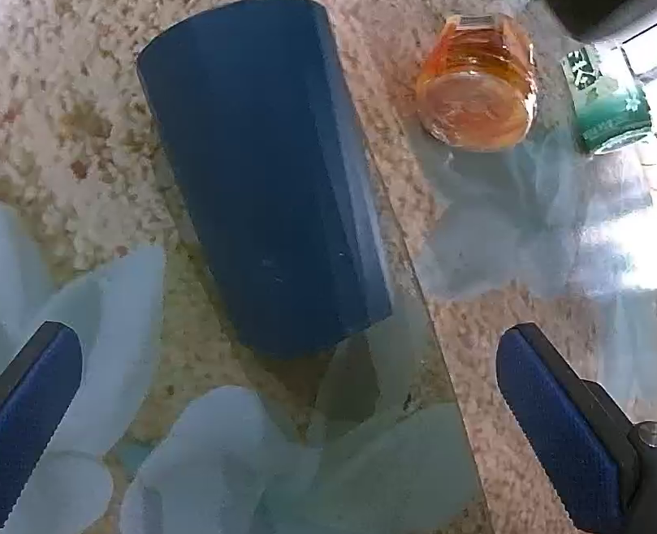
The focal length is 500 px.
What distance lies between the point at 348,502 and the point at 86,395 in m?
0.125

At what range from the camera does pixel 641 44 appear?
1864mm

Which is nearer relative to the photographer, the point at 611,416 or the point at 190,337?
the point at 611,416

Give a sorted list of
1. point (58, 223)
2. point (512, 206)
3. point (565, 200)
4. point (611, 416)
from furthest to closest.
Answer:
point (565, 200), point (512, 206), point (58, 223), point (611, 416)

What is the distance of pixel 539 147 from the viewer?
1.066ft

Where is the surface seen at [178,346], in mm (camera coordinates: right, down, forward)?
(-58, 32, 189)

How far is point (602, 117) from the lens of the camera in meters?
0.321

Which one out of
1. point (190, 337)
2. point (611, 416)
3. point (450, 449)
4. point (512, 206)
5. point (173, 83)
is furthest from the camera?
point (512, 206)

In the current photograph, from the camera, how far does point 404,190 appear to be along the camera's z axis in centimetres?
25.5

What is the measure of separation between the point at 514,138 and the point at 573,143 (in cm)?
14.2

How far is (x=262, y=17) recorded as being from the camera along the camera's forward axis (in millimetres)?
141

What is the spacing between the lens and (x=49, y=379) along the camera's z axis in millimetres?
95

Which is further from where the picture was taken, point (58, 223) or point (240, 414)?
point (240, 414)

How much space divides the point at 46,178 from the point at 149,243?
0.161ft

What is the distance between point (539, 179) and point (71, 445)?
313mm

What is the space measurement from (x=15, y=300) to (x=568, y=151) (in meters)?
0.369

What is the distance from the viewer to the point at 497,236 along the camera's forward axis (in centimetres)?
28.7

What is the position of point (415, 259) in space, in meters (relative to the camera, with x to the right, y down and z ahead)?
(0.044, -0.003, 0.252)

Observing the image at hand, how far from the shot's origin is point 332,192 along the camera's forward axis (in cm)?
16.0

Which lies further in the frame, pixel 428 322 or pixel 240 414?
pixel 428 322

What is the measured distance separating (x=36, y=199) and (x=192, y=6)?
0.390 feet

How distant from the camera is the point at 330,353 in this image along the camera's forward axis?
22.1cm

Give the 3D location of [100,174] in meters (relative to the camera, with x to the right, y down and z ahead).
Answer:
(-0.091, -0.035, 0.181)
